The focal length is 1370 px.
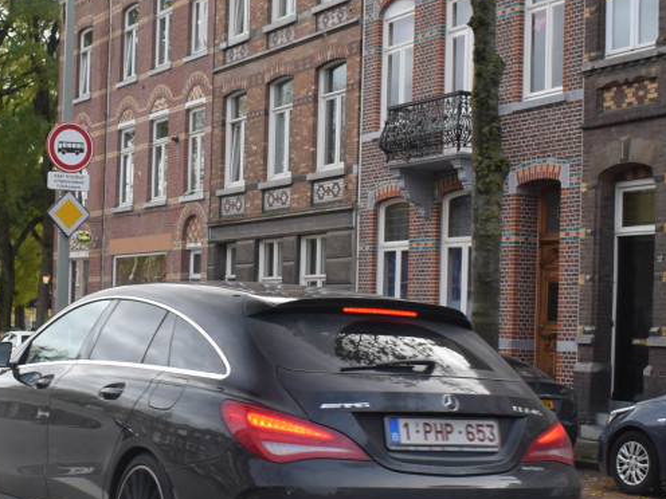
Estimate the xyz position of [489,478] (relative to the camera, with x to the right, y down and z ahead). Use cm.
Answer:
(65, 96, 578)

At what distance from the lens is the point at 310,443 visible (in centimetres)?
547

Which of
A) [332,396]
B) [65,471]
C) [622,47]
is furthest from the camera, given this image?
[622,47]

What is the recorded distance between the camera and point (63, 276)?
1958 cm

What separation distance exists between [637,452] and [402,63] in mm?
13374

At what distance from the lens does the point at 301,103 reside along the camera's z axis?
28.6m

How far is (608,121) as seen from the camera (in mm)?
20793

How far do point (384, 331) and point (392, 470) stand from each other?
2.65ft

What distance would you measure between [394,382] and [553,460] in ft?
2.71

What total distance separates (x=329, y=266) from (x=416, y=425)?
2139 centimetres

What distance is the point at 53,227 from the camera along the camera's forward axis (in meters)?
43.2

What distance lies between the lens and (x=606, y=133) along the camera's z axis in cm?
2089

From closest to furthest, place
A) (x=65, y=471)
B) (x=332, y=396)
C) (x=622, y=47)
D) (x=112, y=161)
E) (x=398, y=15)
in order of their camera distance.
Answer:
(x=332, y=396) < (x=65, y=471) < (x=622, y=47) < (x=398, y=15) < (x=112, y=161)

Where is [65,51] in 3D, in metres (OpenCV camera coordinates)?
(-4.36, -3.23, 22.13)

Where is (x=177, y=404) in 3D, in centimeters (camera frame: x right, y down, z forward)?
(-68, 68, 599)

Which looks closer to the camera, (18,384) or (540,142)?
(18,384)

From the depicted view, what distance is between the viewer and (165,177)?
113 ft

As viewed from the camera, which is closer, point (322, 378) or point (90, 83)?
point (322, 378)

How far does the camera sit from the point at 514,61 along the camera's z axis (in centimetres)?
2279

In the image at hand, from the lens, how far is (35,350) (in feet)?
26.4

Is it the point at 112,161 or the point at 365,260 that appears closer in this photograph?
the point at 365,260

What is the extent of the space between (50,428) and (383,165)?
1871 centimetres

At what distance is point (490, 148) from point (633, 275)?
10174 millimetres
